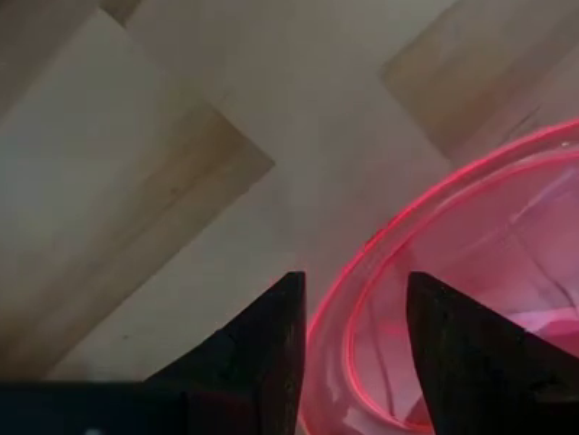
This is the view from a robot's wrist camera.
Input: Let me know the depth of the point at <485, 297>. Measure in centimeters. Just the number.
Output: 13.3
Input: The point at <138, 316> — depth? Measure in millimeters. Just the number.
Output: 122
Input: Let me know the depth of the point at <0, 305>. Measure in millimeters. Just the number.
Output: 115
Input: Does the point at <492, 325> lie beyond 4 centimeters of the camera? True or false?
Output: true
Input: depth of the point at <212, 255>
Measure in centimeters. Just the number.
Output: 11.5
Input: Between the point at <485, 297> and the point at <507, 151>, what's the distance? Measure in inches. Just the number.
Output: 1.8
